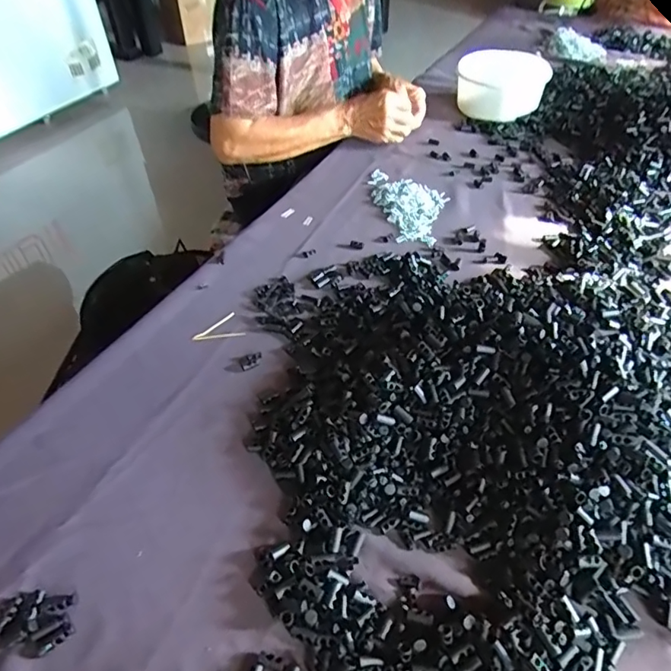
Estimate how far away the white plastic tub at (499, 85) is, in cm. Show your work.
Opposite edges: (456, 73), (552, 73)
Physical size ≈ 17.7 cm
Apparent size = 552 - 456 = 96 px
Focal length ≈ 510 px
Depth = focal length * physical size / apparent size = 510 * 17.7 / 96 = 94.0 cm
